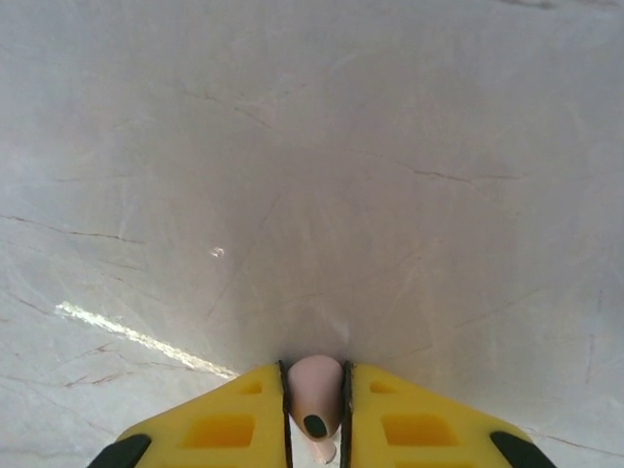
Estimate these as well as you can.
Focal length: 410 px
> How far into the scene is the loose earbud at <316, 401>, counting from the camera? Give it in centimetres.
8.4 centimetres
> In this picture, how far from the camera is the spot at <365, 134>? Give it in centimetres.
6.9 centimetres
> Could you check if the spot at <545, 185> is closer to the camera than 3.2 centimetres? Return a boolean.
False
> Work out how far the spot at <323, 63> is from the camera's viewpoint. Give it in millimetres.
66 millimetres
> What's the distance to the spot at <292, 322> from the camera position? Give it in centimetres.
8.7 centimetres
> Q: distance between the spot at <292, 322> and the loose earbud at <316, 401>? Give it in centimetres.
1.7 centimetres
